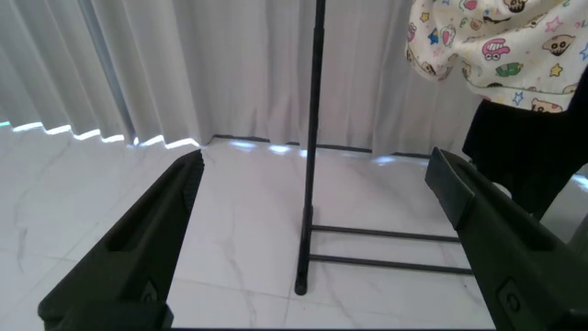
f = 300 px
1. What distance is point <231, 149> from the camera at (m)?
1.65 meters.
2. I want to know how far point <405, 279> is from the camera. Report lengths in m.
1.03 meters.
3. How do point <71, 142> and point <229, 36> compare, which is closer to the camera?
Point <229, 36>.
4. distance from camera to point <448, 111> (m)?
1.48 meters.
5. How far is point <147, 108> from me, looking through this camera (m)?
1.55 meters.
6. What is the depth value of point <235, 21> (m)?
1.38 meters.
7. What is the distance between point <448, 111> and point <229, 36>, measured point to point (m)?
1.13 meters.
